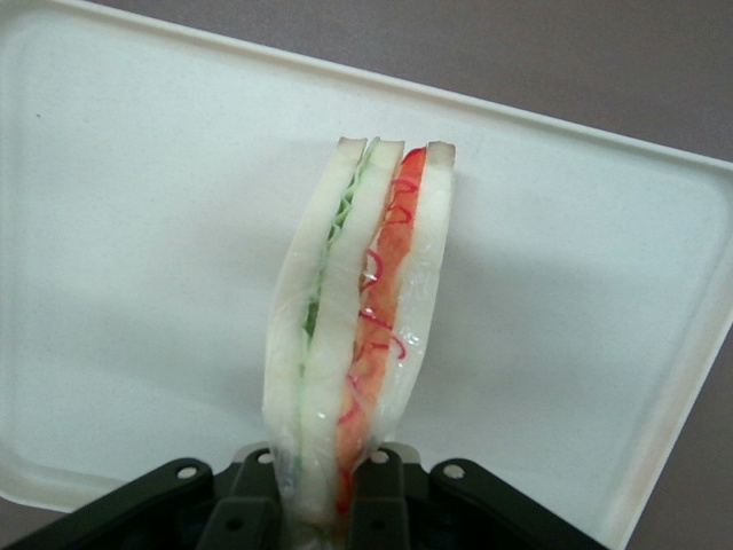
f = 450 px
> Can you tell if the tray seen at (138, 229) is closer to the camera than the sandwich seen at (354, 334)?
No
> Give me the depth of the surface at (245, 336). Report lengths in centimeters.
23.6 cm
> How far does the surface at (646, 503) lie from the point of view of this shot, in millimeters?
260 mm
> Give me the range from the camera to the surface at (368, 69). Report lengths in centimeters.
20.2 cm
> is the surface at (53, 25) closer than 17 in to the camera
Yes
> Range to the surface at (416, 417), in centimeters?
24.7 cm
